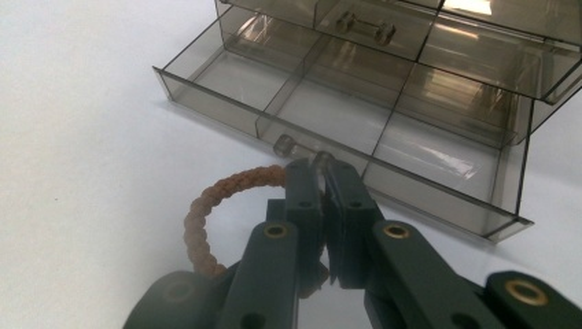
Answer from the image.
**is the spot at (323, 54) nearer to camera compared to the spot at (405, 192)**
No.

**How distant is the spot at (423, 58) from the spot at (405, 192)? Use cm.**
8.4 cm.

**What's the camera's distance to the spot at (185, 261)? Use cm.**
15.4 cm.

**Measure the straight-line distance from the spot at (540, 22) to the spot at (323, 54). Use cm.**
12.3 cm.

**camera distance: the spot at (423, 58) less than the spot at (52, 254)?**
No.

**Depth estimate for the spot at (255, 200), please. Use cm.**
17.3 cm.

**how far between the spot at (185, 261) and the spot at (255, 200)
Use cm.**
4.9 cm.

